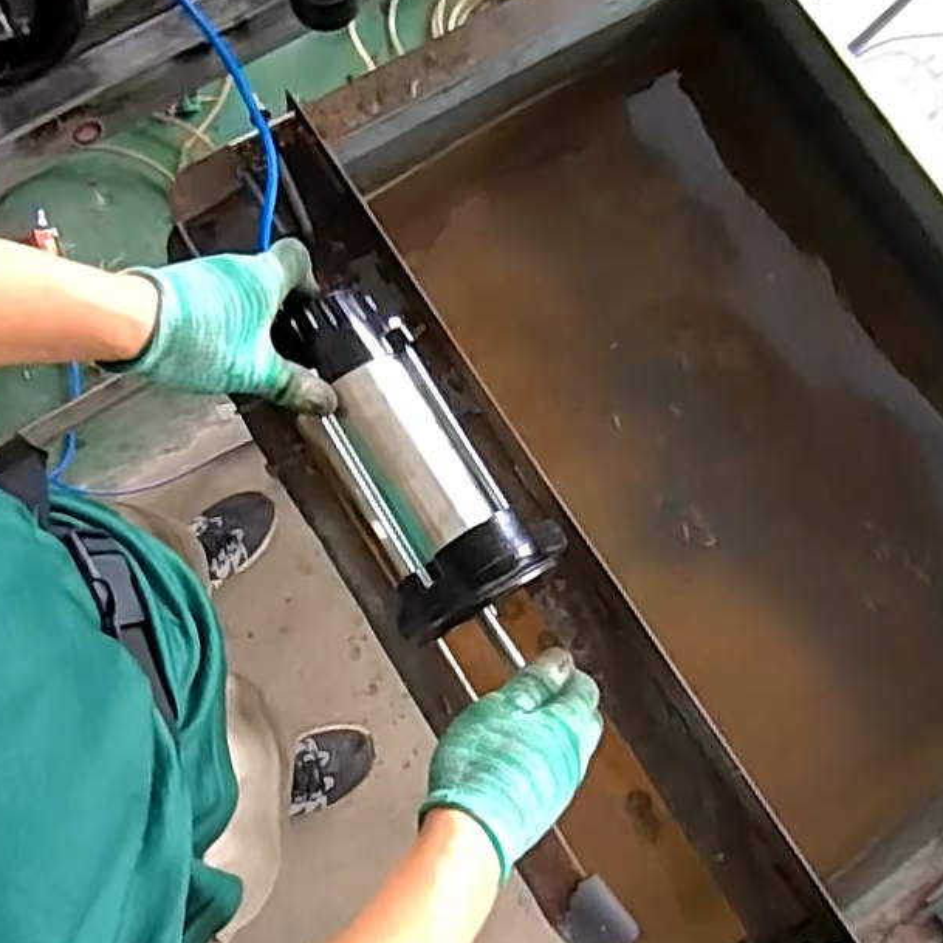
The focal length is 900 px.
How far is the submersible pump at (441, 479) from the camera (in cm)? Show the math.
Edge pixels: (338, 288), (517, 669)
True size ≈ 26.6 cm
Size in the image = √((517 - 338)² + (669 - 288)²) = 421 px
Distance = focal length × true size / size in the image = 900 × 26.6 / 421 = 56.9 cm
